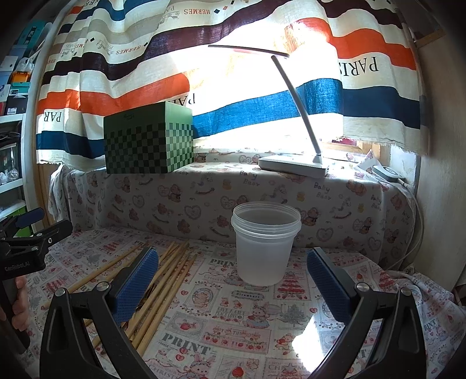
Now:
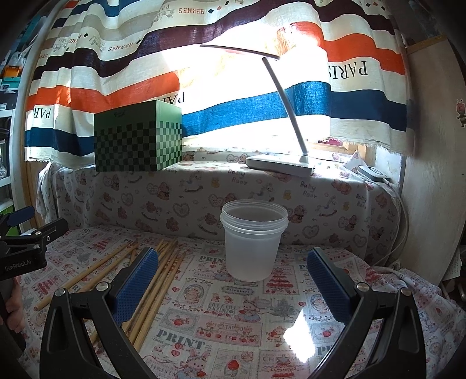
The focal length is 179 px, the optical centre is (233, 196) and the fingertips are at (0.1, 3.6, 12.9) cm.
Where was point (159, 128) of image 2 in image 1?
[169, 130]
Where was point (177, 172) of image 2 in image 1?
[188, 174]
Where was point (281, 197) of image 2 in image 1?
[295, 199]
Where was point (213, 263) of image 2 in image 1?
[224, 267]
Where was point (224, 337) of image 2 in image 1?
[231, 343]
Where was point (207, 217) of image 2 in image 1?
[219, 219]
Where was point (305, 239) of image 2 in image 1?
[318, 242]
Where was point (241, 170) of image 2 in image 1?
[253, 171]
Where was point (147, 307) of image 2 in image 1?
[154, 310]
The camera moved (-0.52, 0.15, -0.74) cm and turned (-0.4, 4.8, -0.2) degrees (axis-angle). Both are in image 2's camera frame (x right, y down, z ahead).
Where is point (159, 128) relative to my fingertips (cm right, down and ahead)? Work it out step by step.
Match in image 1: (169, 130)
Lens distortion: too large to triangulate
Estimated depth ≈ 28.9 cm
Right of the camera ≈ -13.4 cm
Down from the camera ≈ -12.5 cm
Offset = (right, down, depth) - fingertips = (-13.4, -12.5, 28.9) - (0.1, 3.6, 12.9) = (-13.5, -16.1, 16.0) cm
Would the fingertips close on that exact spot? no
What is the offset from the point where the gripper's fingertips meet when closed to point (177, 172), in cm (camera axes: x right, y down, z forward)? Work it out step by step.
Match in image 1: (188, 174)
Lens distortion: small
Corrected for the turn = (188, 174) rotated by (0.4, -4.8, 0.2) degrees = (172, 172)
Parallax in x = 172 - 177 = -5 px, too small to triangulate
Estimated depth ≈ 32.4 cm
Right of the camera ≈ -10.6 cm
Down from the camera ≈ -4.6 cm
Offset = (right, down, depth) - fingertips = (-10.6, -4.6, 32.4) - (0.1, 3.6, 12.9) = (-10.7, -8.2, 19.5) cm
Would the fingertips close on that exact spot? no
